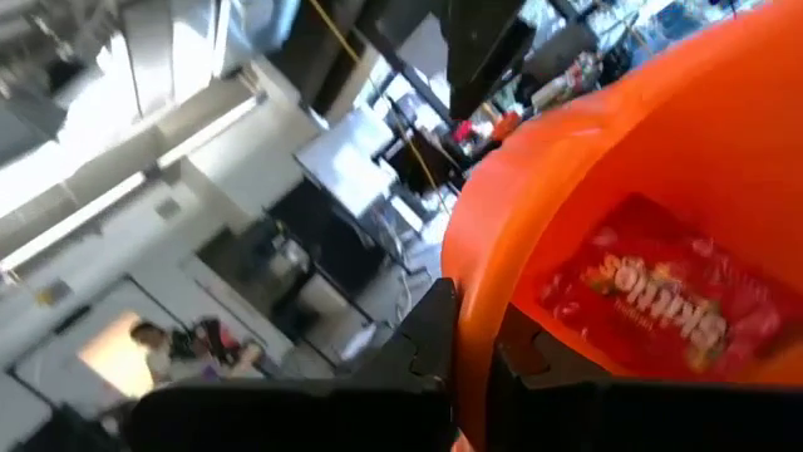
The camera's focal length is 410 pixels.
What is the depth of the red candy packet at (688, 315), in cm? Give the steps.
True size ≈ 7.6 cm
Opposite edges: (581, 246), (753, 358)
Size in the image = sqrt((753 - 581)^2 + (358 - 246)^2) = 205 px
Distance = focal length * true size / size in the image = 410 * 7.6 / 205 = 15.2 cm
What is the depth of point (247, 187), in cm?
378.0
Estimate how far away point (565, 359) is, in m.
0.064
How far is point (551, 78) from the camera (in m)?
1.994
